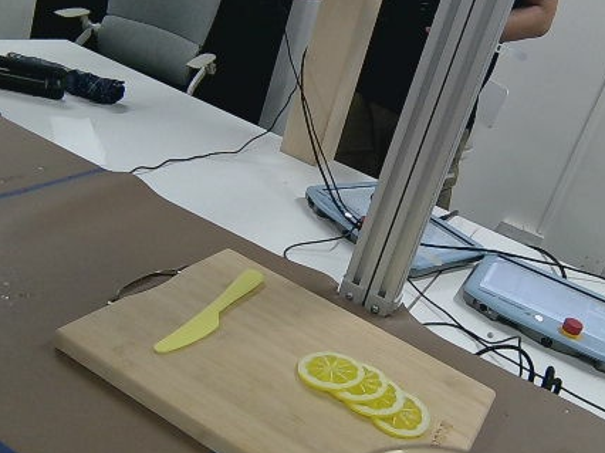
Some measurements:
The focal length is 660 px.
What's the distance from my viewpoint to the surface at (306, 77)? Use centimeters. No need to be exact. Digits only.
139
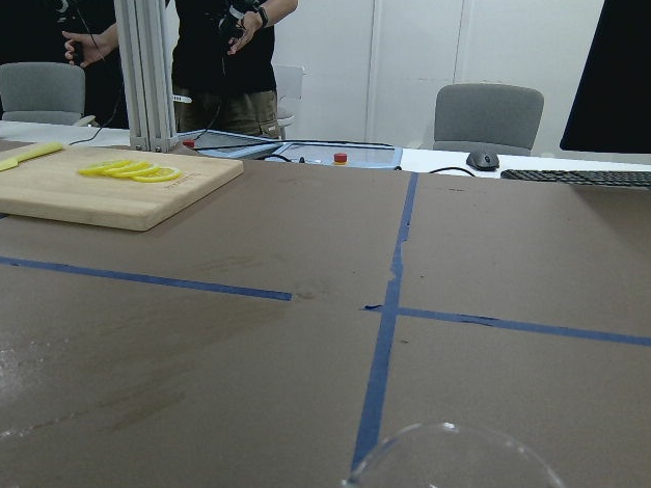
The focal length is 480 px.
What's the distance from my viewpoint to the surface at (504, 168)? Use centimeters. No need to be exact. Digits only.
116
